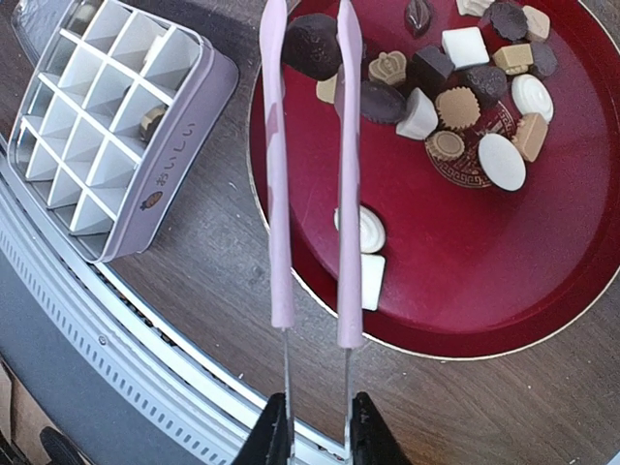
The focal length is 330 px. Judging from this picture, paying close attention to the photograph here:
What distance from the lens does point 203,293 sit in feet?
0.830

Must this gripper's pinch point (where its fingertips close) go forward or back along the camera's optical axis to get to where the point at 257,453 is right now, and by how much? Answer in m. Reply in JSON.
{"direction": "back", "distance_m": 0.032}

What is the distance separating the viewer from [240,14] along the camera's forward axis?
22.1 centimetres

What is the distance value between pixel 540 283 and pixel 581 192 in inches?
3.05

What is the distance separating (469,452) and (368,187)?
0.257 meters

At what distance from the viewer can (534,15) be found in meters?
0.169

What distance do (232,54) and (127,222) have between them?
0.149m

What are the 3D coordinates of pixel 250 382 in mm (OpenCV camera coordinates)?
(-55, 130, 257)

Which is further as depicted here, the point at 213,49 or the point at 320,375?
the point at 320,375

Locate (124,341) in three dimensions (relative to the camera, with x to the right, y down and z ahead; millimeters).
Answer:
(-189, 111, 276)

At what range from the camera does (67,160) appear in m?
0.211

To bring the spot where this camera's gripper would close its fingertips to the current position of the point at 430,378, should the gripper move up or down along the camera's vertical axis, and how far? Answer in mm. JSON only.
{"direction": "down", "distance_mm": 62}

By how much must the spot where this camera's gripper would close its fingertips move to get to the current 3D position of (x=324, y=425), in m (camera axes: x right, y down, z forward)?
(0.006, 0.115, 0.158)

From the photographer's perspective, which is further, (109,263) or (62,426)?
(62,426)

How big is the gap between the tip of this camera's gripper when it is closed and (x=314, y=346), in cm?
15.4

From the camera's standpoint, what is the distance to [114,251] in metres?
0.210

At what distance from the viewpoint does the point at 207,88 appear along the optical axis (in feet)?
0.649

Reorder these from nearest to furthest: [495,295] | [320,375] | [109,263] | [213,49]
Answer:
1. [213,49]
2. [495,295]
3. [320,375]
4. [109,263]

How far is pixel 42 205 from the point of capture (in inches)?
8.43

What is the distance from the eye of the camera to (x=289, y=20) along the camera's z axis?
19.2cm

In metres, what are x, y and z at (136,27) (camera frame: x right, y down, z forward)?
(-0.137, -0.155, 0.193)

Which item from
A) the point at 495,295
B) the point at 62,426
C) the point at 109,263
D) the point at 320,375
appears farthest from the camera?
the point at 62,426

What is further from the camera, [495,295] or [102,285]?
[102,285]

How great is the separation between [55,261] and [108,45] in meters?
0.232

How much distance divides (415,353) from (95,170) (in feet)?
0.855

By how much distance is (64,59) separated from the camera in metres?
0.220

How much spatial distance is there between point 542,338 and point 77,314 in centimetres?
42.7
